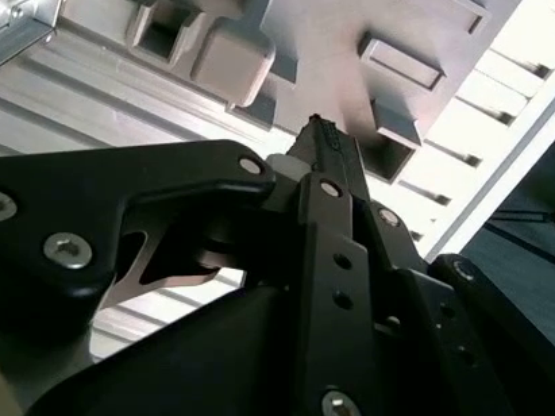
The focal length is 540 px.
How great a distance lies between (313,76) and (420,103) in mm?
77

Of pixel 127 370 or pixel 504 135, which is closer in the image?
pixel 127 370

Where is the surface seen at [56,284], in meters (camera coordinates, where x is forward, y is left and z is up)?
(0.071, 0.029, -0.010)

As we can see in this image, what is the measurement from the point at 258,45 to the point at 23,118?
0.261 metres

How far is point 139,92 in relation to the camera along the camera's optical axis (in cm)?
38.6

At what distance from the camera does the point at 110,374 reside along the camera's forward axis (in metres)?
0.066

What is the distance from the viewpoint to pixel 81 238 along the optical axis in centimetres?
7.9

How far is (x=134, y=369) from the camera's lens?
0.068m

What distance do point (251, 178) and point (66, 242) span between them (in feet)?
0.146

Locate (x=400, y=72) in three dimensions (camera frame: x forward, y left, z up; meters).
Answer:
(0.348, -0.081, 0.090)

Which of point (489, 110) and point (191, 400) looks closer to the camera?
point (191, 400)

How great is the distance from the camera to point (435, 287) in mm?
102

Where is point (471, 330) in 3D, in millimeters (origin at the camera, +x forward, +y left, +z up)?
(93, -34, -21)

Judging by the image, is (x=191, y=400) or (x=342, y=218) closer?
(x=191, y=400)

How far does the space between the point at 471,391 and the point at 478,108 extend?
0.336 meters

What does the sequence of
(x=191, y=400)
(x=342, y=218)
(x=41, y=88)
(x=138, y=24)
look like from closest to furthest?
(x=191, y=400) < (x=342, y=218) < (x=138, y=24) < (x=41, y=88)

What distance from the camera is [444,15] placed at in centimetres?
32.8

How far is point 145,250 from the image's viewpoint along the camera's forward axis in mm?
102

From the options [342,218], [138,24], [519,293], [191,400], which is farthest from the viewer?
[519,293]

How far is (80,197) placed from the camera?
3.40 inches

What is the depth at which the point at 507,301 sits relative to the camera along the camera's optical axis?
114mm

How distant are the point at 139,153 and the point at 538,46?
33.3 centimetres
